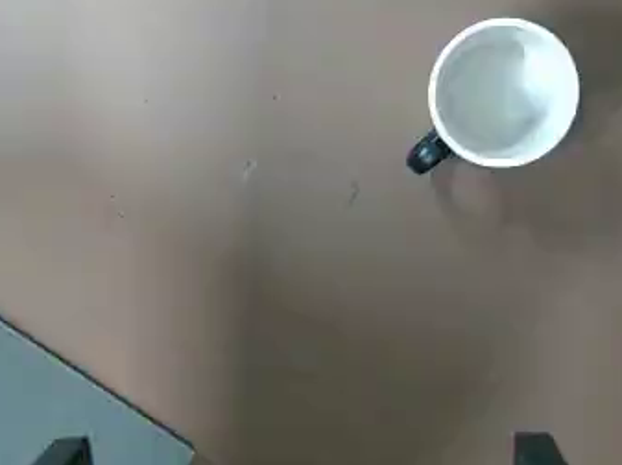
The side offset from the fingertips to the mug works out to 12.4 cm right.
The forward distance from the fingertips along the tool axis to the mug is 39.4 cm.
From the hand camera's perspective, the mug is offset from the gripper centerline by 8.9 cm up.
